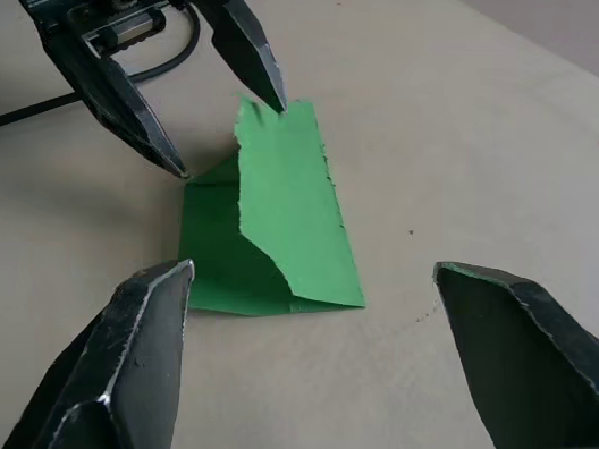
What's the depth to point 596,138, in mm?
239 mm
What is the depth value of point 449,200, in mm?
215 mm
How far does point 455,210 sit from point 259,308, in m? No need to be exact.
0.10 m
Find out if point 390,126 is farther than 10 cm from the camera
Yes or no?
Yes
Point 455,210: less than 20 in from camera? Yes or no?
Yes
